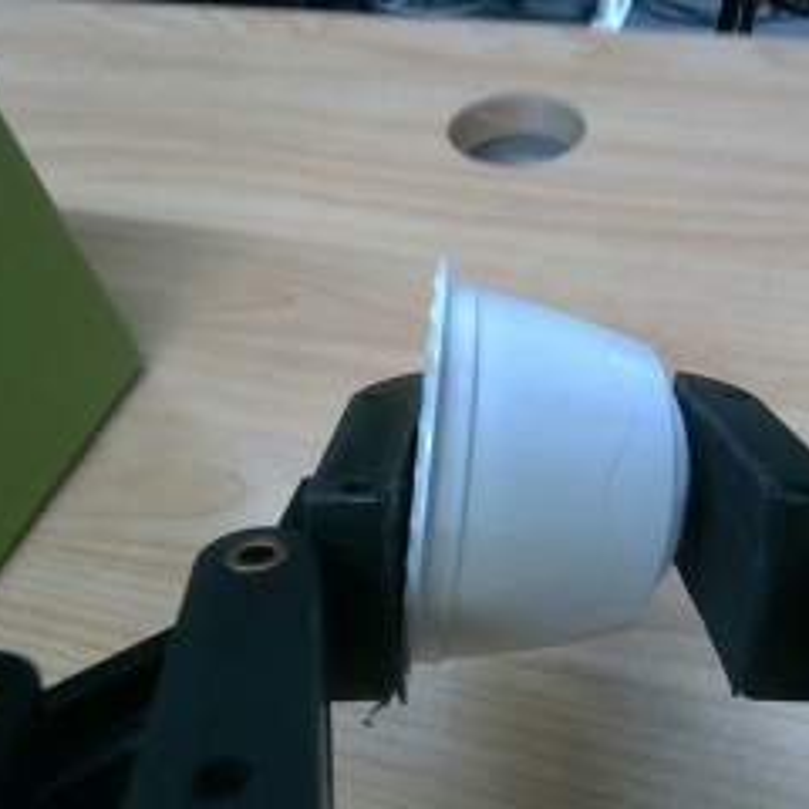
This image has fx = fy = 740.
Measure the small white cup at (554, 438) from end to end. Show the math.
Real size: about 4.0 cm
Edge pixels: (538, 644), (564, 315)
Apparent size = sqrt((564 - 538)^2 + (644 - 315)^2) = 330 px
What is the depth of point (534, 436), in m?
0.080
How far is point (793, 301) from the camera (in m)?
0.199
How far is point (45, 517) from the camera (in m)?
0.170
